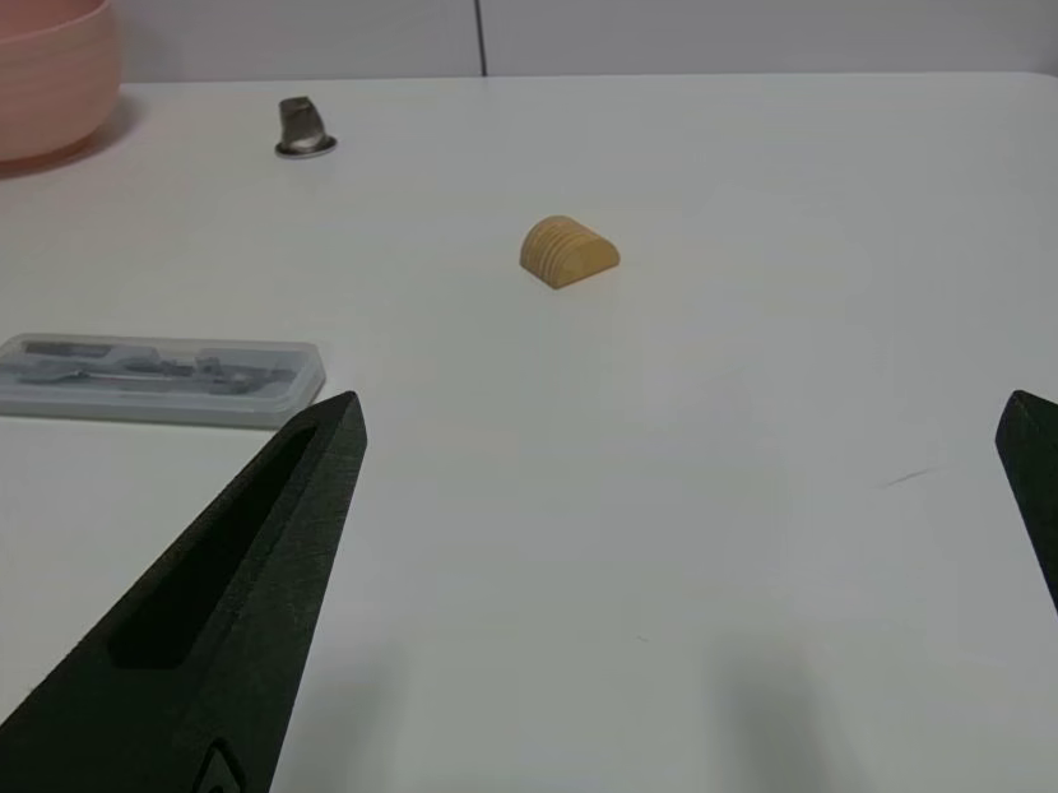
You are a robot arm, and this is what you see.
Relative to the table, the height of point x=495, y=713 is 0.0 cm.
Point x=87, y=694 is 12.8 cm above the table.
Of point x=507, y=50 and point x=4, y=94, point x=507, y=50 is lower.
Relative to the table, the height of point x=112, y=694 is 12.7 cm.
